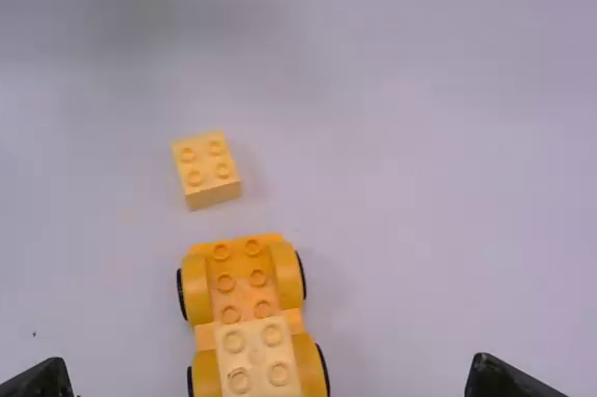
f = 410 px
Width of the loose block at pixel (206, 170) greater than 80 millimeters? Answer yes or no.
No.
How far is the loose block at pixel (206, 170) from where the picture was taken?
Roughly 225 millimeters.
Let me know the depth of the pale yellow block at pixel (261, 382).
Roughly 160 millimeters.
